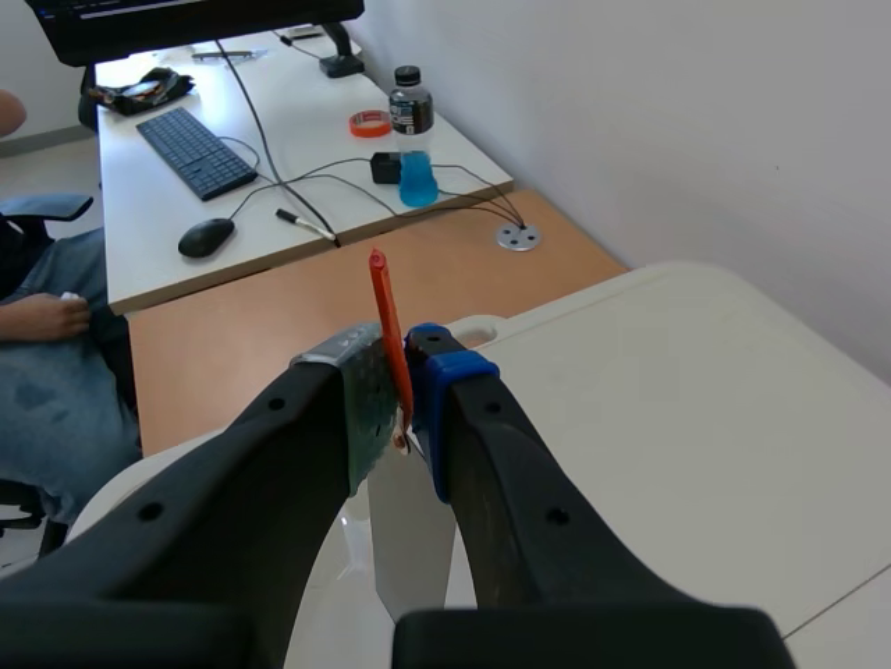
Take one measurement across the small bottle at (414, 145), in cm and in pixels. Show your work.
Actual size ≈ 22.6 cm
Endpoints: (408, 66), (420, 206)
Size in the image = √((420 − 408)² + (206 − 66)²) = 141 px
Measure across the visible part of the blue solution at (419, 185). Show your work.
Actual size ≈ 9.0 cm
Endpoints: (419, 152), (419, 206)
Size in the image = 206 − 152 = 54 px
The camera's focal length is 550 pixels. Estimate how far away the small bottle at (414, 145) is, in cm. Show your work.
Depth = focal length × actual size / size in the image = 550 × 22.6 / 141 = 88.2 cm
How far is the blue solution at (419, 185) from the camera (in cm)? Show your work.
Depth = focal length × actual size / size in the image = 550 × 9.0 / 54 = 91.7 cm
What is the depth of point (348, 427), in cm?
10.5
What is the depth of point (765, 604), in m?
0.295
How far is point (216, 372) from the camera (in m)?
0.713
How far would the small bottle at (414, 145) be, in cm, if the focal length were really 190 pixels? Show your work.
Depth = focal length × actual size / size in the image = 190 × 22.6 / 141 = 30.5 cm
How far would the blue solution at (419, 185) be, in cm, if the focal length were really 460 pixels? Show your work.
Depth = focal length × actual size / size in the image = 460 × 9.0 / 54 = 76.7 cm
